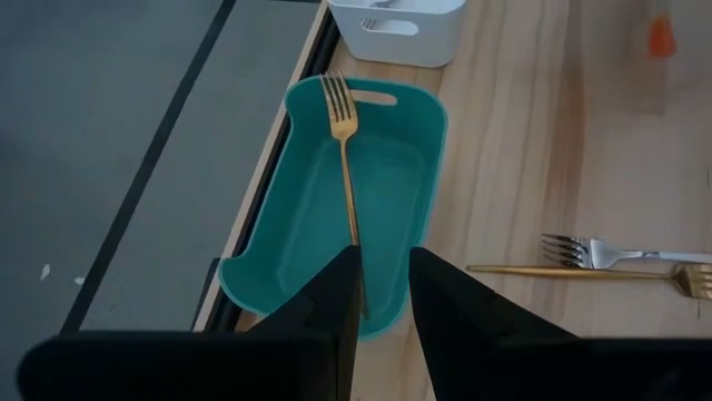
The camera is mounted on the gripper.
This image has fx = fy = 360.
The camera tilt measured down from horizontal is 67°.
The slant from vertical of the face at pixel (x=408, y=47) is 2°.
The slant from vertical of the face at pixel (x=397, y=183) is 88°.
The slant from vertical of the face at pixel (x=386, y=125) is 10°.
